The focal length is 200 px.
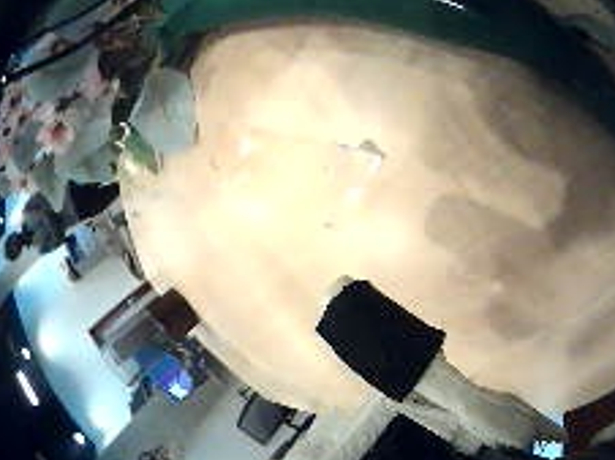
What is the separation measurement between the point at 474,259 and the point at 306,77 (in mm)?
122

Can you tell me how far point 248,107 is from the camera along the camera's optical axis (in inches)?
4.47

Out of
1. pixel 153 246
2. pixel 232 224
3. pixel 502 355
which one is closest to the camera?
pixel 502 355

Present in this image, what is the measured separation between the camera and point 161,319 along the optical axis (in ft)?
1.298

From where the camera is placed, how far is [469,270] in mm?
84

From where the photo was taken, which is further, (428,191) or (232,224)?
(232,224)

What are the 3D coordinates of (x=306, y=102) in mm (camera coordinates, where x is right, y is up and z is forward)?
(-2, 64, 94)

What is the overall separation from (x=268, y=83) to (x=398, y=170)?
84 millimetres

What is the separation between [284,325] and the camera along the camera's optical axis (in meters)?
0.220

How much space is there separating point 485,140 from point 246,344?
43.3cm

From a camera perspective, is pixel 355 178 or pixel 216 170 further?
pixel 216 170

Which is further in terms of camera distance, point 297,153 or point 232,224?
point 232,224

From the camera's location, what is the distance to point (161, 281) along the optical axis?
21.31 inches

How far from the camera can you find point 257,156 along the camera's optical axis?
0.418 feet

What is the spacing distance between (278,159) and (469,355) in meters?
0.187

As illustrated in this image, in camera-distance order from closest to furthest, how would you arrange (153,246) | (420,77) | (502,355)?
(420,77) → (502,355) → (153,246)

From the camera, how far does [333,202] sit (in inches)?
4.44

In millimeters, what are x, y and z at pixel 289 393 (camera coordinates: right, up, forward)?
(-54, -399, 414)

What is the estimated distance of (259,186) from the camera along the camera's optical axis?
0.138 meters

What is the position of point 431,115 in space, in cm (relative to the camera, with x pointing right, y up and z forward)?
(4.8, 4.7, 6.8)

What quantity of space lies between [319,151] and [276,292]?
0.457 ft

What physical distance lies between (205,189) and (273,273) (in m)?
0.098

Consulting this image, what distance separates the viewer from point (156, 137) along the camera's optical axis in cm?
13.2
